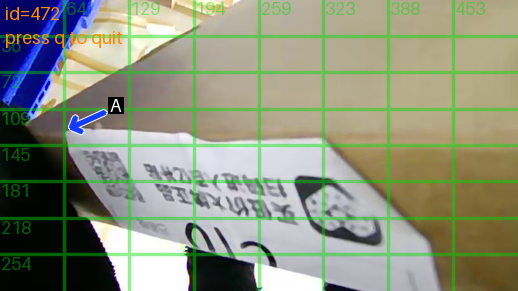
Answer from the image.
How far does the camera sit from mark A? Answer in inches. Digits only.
4
